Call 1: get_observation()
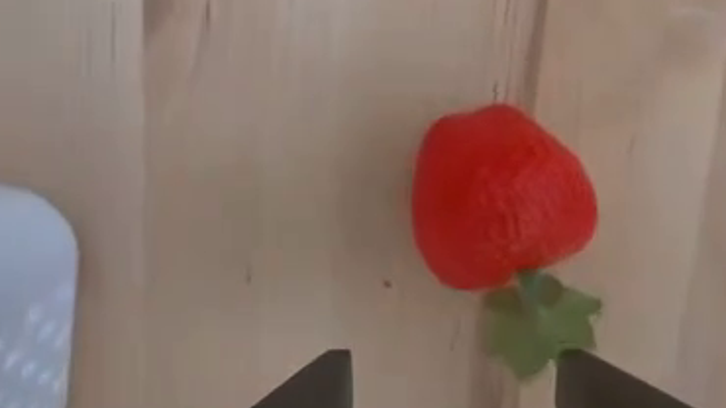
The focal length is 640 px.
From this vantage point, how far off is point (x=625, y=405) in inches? 3.1 in
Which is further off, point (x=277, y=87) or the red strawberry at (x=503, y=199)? point (x=277, y=87)
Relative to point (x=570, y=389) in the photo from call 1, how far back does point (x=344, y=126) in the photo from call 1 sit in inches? 2.2 in
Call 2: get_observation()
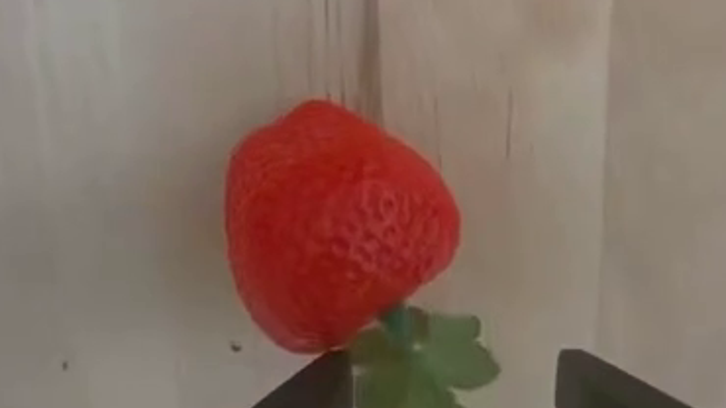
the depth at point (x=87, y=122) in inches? 4.7 in
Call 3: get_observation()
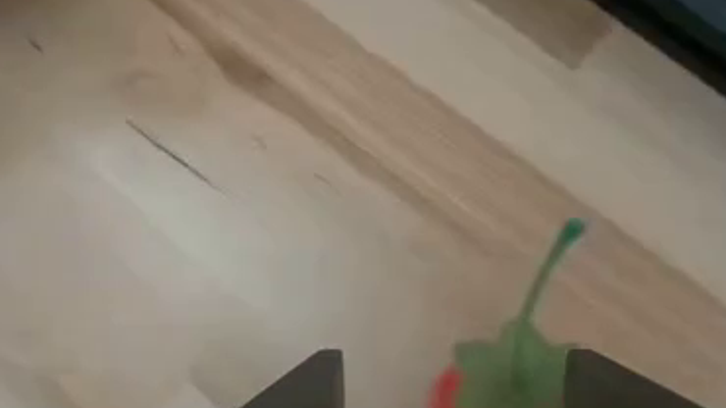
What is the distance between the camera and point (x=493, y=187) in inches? 5.9 in
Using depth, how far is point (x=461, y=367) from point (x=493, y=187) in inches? 1.9 in
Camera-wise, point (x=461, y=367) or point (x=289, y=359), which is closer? point (x=461, y=367)
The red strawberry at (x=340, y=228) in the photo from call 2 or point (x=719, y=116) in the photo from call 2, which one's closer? the red strawberry at (x=340, y=228) in the photo from call 2
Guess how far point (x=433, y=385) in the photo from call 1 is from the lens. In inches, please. 6.2 in
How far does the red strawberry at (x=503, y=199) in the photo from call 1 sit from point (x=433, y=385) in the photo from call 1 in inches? 2.3 in
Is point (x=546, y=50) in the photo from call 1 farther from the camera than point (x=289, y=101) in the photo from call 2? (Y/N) Y
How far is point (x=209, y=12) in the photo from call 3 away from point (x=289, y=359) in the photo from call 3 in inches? 3.6 in
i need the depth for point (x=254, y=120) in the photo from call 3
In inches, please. 6.4 in
